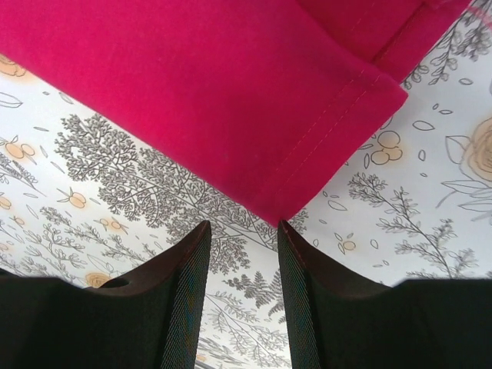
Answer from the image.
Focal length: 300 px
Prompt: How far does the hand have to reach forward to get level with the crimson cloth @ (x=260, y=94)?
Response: 1.2 in.

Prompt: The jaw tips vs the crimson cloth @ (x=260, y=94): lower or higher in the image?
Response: Lower.

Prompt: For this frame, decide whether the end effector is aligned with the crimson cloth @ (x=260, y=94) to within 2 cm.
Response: No.

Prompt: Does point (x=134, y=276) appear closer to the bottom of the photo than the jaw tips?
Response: Yes.

